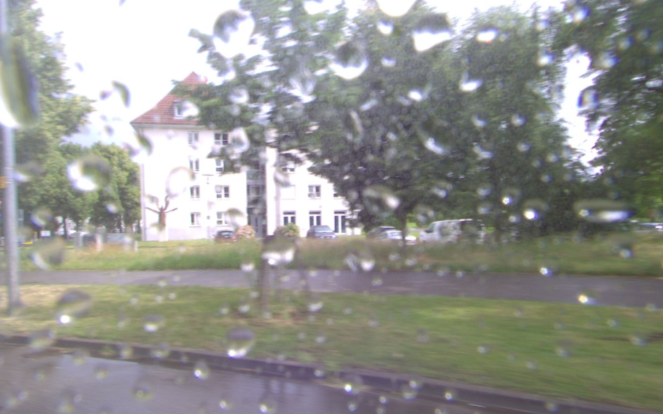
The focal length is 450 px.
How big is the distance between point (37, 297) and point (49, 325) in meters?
3.76

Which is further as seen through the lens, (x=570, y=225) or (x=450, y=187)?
(x=570, y=225)

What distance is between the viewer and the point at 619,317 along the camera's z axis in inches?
274

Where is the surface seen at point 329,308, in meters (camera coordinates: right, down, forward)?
(-0.03, 1.60, 7.36)

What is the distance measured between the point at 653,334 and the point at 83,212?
230 feet

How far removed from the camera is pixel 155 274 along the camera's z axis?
14.1m

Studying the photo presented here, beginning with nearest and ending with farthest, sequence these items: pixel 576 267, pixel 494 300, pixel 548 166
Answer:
pixel 494 300
pixel 576 267
pixel 548 166

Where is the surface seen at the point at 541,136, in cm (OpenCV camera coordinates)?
(859, -275, 1904)

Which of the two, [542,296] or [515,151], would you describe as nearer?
[542,296]

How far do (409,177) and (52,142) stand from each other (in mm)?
9972

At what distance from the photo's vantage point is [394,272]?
1290 centimetres

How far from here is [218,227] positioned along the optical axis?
156 ft

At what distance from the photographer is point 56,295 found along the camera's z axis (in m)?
10.1

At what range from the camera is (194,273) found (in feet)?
46.2

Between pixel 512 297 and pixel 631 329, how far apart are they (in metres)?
2.66

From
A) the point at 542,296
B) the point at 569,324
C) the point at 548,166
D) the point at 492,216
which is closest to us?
the point at 569,324

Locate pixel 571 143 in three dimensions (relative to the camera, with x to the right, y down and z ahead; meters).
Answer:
(9.79, -2.46, 19.10)

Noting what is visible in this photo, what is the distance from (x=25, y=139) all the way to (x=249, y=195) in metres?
39.3

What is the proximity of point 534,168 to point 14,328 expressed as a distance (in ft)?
54.5

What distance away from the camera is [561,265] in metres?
11.8

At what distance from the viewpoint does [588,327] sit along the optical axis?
6.35 m

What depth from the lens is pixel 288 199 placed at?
49576mm

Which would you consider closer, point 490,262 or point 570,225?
point 490,262
